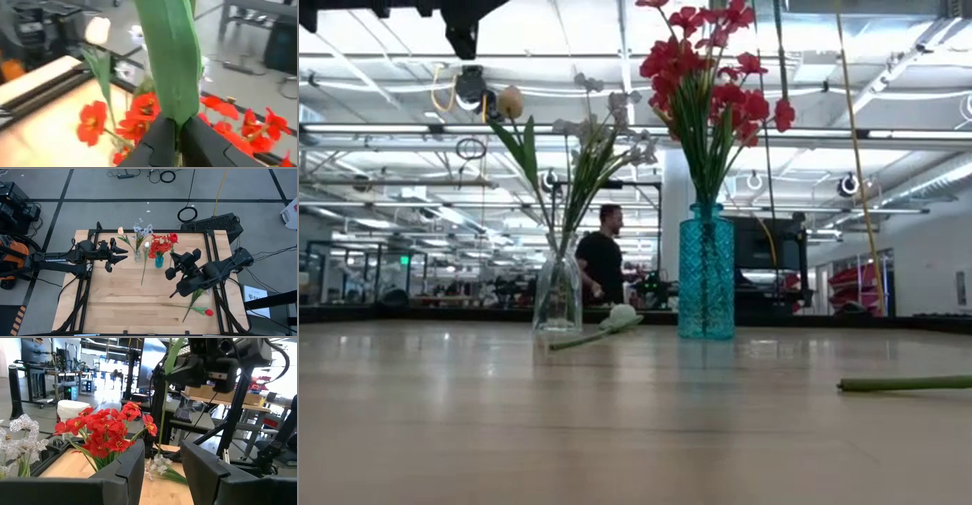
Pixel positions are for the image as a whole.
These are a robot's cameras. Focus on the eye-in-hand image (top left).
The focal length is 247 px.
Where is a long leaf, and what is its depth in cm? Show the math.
Pixel: (163, 31)
Opposite edges: (144, 37), (193, 25)
Size in the image = sqrt((193 - 144)^2 + (37 - 25)^2) = 50 px
Physical size: about 1.8 cm
Depth = focal length * physical size / size in the image = 247 * 1.8 / 50 = 8.9 cm
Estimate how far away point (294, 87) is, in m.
2.435
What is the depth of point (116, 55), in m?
2.676
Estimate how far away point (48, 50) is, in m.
2.293
